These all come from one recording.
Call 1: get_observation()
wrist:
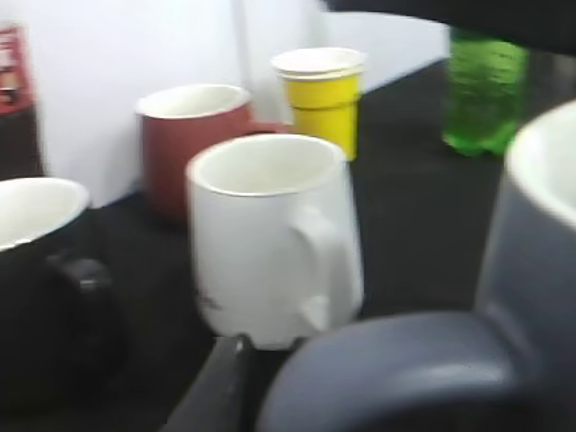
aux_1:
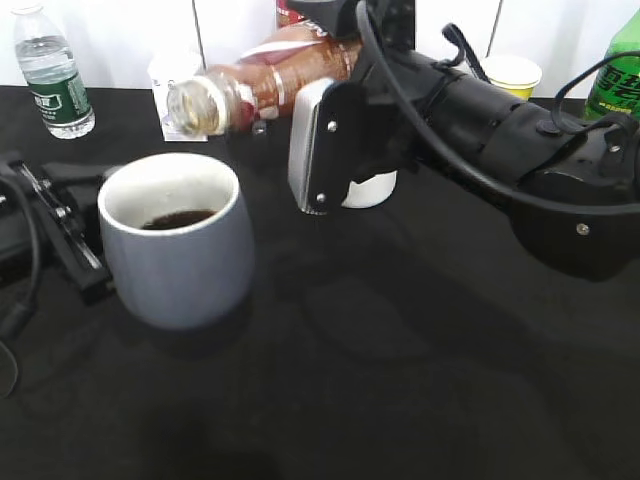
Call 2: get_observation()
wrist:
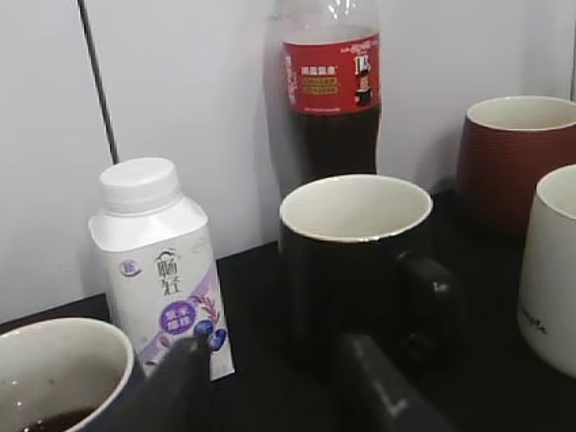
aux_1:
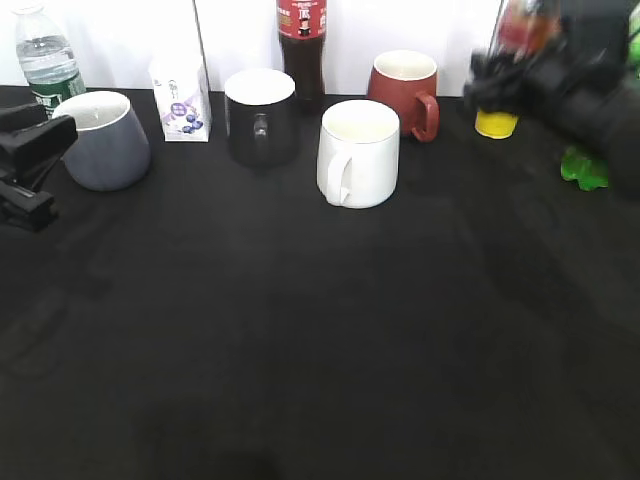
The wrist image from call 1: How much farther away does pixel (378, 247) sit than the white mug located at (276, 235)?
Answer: 4.3 inches
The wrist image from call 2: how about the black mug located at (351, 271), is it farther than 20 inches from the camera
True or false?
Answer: False
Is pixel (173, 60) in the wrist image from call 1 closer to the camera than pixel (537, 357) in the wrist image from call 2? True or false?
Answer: False
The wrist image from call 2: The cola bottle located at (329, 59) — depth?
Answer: 16.1 inches
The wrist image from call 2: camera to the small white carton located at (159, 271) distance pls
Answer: 13.0 inches
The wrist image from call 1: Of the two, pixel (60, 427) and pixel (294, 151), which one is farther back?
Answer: Pixel (294, 151)
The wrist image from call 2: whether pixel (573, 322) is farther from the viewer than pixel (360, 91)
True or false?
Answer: False
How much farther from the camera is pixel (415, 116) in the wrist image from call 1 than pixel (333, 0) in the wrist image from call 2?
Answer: 8.9 inches
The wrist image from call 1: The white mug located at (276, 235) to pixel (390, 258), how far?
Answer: 4.7 inches
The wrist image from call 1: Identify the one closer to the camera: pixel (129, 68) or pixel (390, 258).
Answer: Pixel (390, 258)
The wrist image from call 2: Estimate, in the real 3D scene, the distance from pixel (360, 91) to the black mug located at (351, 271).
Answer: 5.5 inches
